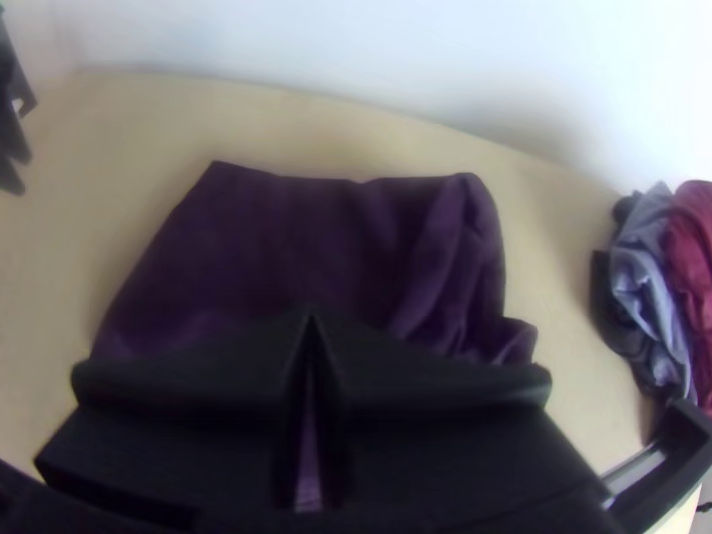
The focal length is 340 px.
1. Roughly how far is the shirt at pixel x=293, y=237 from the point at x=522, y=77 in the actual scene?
41.9 centimeters
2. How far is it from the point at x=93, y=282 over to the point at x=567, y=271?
44.3 centimeters
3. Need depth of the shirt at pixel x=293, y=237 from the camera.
23.2 centimeters
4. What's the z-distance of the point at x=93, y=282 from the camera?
24.6 centimeters
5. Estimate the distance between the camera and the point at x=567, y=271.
28.7 centimeters
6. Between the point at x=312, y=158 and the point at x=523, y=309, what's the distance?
25.4 centimeters
